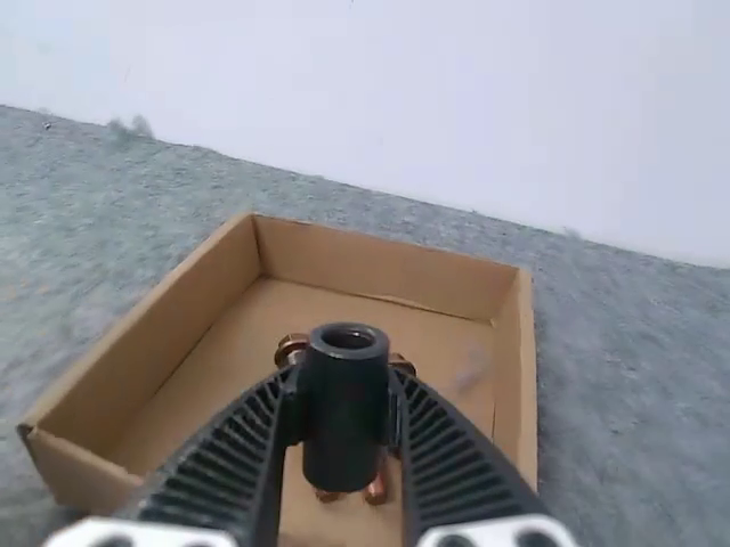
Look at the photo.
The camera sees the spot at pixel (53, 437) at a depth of 0.155 m.
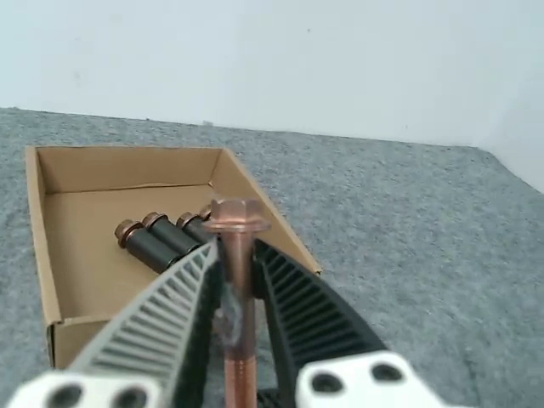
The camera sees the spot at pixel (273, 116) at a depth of 0.518 m.
